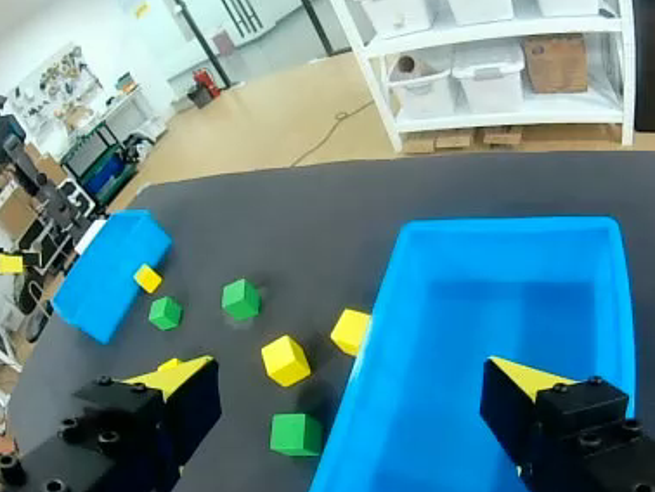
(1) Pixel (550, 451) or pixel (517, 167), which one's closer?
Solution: The nearer one is pixel (550, 451).
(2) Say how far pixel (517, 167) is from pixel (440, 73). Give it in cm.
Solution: They're about 116.6 cm apart.
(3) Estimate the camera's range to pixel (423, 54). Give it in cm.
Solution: The camera is 135.4 cm from pixel (423, 54).
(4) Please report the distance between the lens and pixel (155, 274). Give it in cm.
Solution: Somewhere near 53.3 cm.
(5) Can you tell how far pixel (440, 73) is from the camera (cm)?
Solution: Approximately 133.1 cm.
